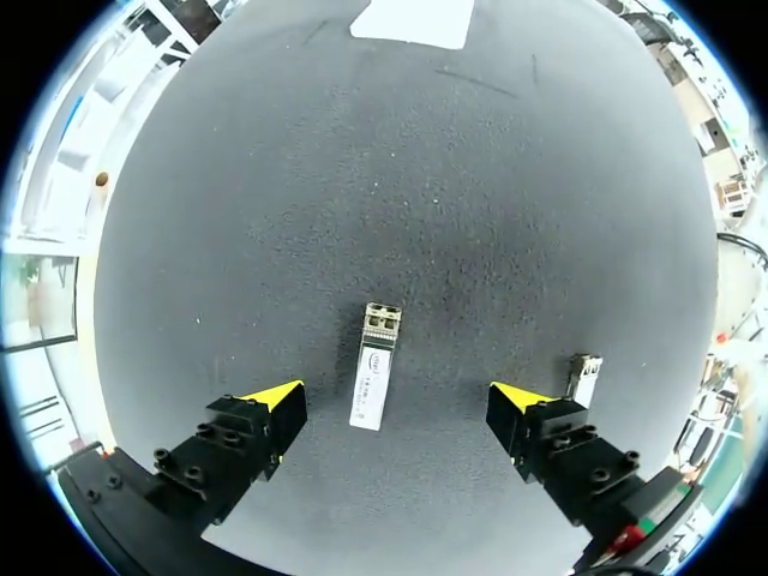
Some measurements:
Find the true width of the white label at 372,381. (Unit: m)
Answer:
0.013 meters
